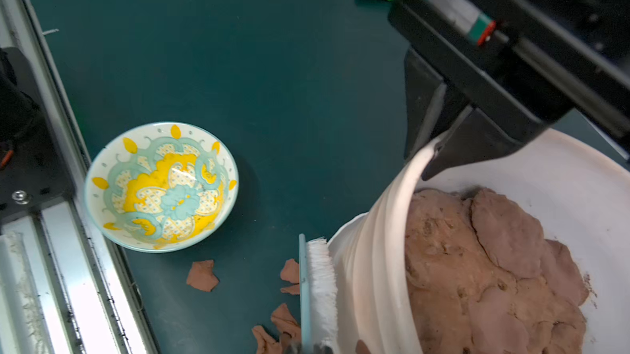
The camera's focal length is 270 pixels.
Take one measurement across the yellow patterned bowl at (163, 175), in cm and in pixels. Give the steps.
Actual size ~ 13.3 cm
Opposite edges: (84, 187), (238, 187)
Size in the image = 238 - 84 = 154 px
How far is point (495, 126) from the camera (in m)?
0.105
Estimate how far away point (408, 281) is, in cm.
17.4
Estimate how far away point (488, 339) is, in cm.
16.9
